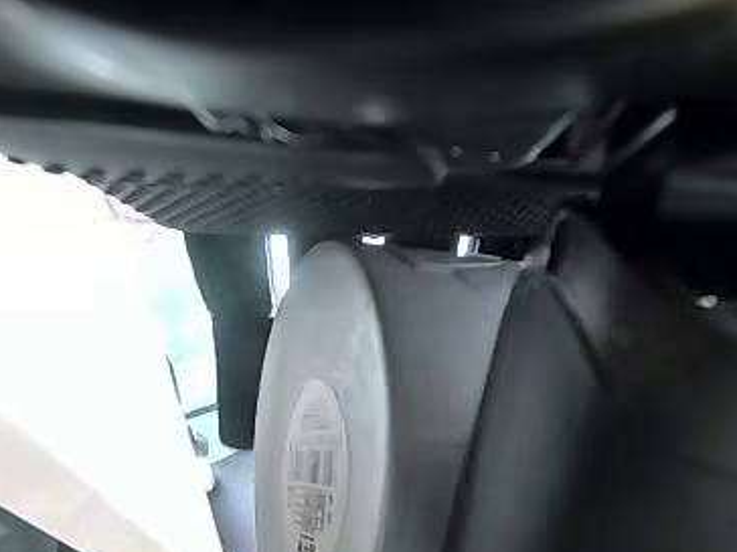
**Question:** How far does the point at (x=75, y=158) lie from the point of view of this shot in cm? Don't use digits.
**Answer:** six centimetres

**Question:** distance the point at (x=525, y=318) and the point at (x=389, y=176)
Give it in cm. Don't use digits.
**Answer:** two centimetres

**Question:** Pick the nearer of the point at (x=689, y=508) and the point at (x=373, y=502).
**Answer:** the point at (x=689, y=508)

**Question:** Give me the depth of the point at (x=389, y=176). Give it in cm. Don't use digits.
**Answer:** six centimetres

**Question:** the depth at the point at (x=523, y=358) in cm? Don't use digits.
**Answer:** six centimetres

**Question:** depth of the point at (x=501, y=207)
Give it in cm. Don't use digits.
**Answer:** seven centimetres

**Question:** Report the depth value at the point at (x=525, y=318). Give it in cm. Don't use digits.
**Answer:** six centimetres

